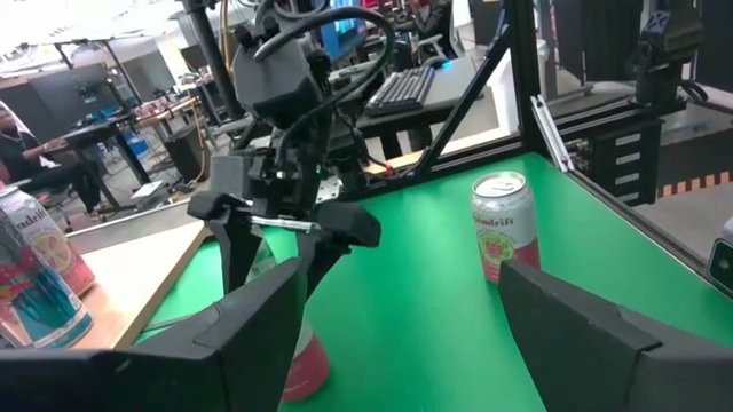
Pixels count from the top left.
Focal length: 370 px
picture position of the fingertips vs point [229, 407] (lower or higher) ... higher
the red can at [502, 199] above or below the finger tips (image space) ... above
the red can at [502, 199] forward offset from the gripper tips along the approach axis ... 25.8 centimeters
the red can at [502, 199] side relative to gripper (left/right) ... right
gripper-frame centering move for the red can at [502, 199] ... 12.2 centimeters right and 6.3 centimeters down
